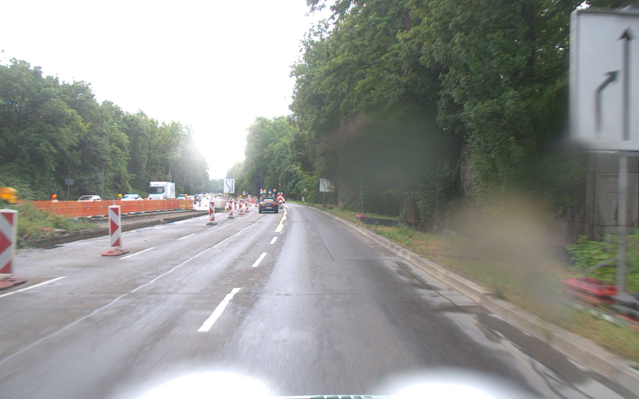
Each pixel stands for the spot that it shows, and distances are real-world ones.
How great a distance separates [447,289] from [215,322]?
4.31 meters

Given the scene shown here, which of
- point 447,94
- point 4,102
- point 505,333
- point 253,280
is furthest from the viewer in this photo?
point 4,102

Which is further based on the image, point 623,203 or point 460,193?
point 460,193

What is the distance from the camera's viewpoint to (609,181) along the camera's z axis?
633 inches

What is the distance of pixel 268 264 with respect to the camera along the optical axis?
1264 centimetres

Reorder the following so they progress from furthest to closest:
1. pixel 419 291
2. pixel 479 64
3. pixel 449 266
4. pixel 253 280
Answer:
pixel 479 64, pixel 449 266, pixel 253 280, pixel 419 291

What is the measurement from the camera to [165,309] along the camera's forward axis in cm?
743

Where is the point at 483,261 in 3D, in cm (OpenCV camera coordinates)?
(335, 132, 1134)

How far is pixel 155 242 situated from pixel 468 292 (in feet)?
39.4

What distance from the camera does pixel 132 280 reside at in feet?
33.0

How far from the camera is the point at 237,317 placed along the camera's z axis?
22.8ft

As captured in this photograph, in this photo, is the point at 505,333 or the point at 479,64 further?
the point at 479,64

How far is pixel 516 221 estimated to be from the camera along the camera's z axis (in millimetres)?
14406

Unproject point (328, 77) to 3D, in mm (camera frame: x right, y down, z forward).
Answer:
(195, -6055, 28811)

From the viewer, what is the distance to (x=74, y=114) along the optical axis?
5847 centimetres

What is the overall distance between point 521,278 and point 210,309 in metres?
4.98

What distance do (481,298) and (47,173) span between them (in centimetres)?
5616

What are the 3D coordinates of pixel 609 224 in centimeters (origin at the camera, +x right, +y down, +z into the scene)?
(854, 80, 1612)

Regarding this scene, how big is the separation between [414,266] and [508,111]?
4365 millimetres

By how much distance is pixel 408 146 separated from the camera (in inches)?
1136

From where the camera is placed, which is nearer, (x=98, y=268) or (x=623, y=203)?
(x=98, y=268)

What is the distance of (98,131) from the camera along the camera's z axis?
63878mm

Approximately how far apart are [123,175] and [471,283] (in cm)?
7251
